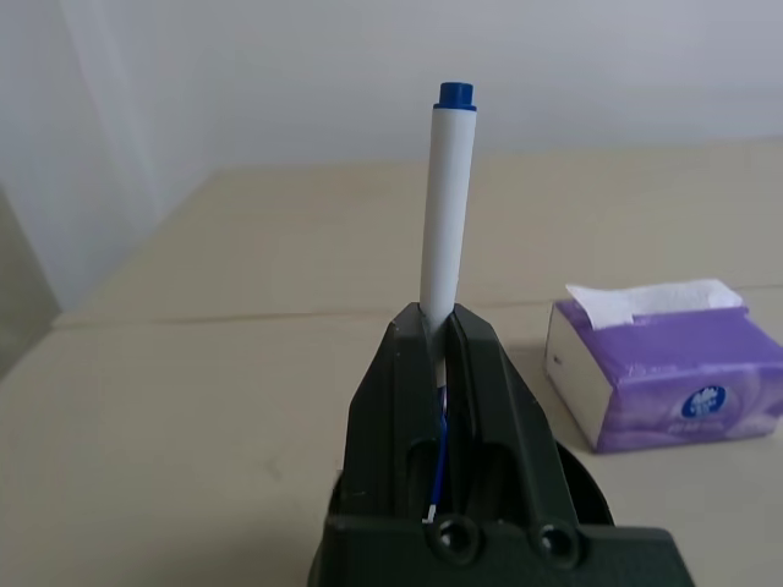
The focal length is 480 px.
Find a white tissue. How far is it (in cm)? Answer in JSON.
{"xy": [607, 306], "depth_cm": 31.3}
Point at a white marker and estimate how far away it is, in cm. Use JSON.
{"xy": [449, 143], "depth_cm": 10.6}
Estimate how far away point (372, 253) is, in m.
0.560
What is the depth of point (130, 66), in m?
0.955
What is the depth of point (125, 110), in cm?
99.3
